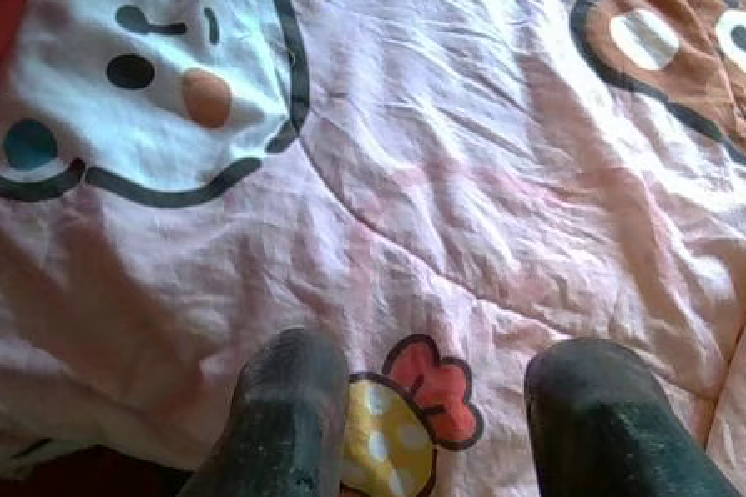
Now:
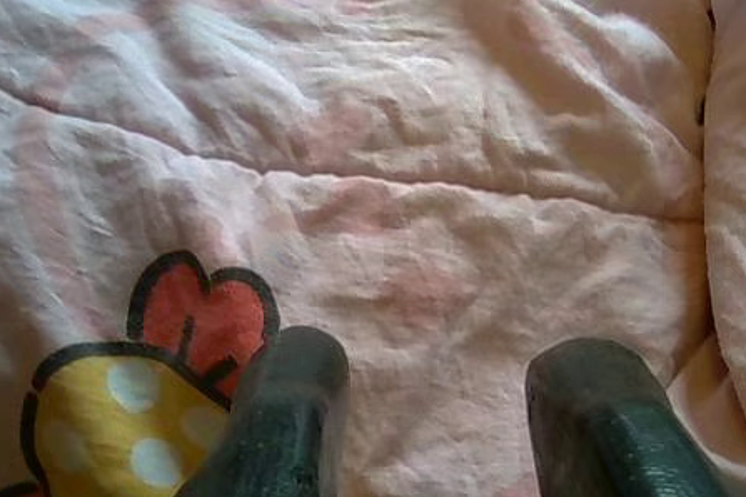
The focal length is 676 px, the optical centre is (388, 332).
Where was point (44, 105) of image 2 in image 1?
[366, 223]
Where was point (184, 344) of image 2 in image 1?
[415, 388]
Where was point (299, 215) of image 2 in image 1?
[495, 334]
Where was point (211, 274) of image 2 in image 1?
[443, 356]
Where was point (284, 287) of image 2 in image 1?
[478, 374]
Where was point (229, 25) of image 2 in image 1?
[477, 193]
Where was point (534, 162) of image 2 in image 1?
[635, 343]
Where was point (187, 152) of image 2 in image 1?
[439, 274]
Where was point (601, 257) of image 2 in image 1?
hidden
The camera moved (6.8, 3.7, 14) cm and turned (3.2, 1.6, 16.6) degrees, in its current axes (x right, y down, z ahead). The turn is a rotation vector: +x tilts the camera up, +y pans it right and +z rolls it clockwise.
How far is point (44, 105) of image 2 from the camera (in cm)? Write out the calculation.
Match in image 1: (366, 223)
Lens distortion: small
Corrected for the turn = (366, 223) rotated by (-3.2, -1.6, -16.6) degrees = (323, 274)
Parallax in x = 323 − 44 = 279 px
Pixels from centre = 323 − 388 = -65 px
Depth = (focal length × move right − pixels from centre × move ahead) / parallax = (676 × 6.8 − (-65) × 14) / 279 = (4596.8 − (-910)) / 279 = 5506.8 / 279 = 19.7 cm
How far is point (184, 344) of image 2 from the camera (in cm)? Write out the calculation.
Match in image 1: (415, 388)
Lens distortion: small
Corrected for the turn = (415, 388) rotated by (-3.2, -1.6, -16.6) degrees = (417, 418)
Parallax in x = 417 − 184 = 233 px
Pixels from centre = 417 − 388 = 29 px
Depth = (focal length × move right − pixels from centre × move ahead) / parallax = (676 × 6.8 − 29 × 14) / 233 = (4596.8 − 406) / 233 = 4190.8 / 233 = 18.0 cm
